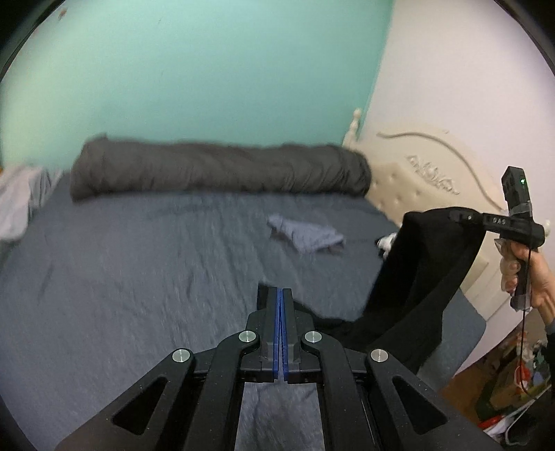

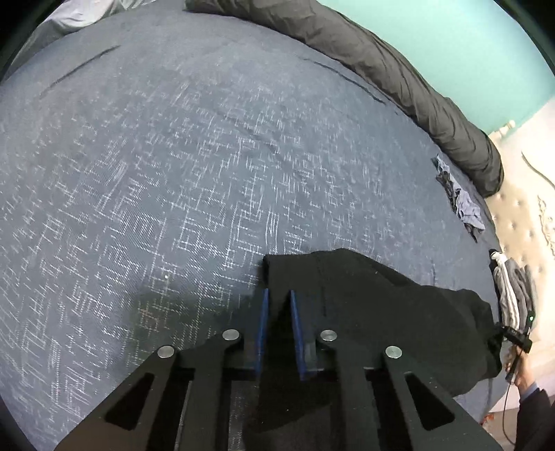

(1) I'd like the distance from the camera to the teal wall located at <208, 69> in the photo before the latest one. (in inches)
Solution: 32.5 inches
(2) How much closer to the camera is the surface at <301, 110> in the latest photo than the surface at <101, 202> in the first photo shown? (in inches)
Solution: 18.0 inches
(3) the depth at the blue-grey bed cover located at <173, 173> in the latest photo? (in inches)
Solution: 6.1 inches
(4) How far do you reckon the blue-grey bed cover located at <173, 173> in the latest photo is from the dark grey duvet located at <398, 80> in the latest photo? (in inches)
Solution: 33.1 inches
